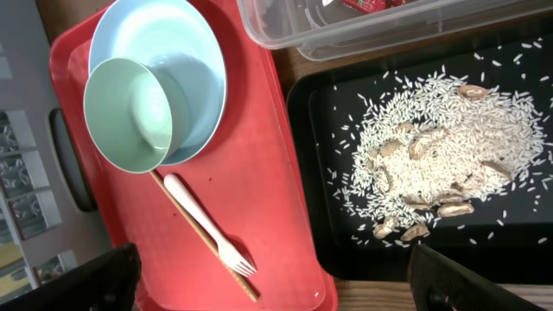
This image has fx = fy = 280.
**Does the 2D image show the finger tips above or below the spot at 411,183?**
below

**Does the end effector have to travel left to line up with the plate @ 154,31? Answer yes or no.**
yes

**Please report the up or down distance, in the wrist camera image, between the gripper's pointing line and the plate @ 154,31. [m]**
0.067 m up

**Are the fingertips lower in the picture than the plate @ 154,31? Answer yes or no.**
yes

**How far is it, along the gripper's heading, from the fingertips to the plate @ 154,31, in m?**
0.258 m

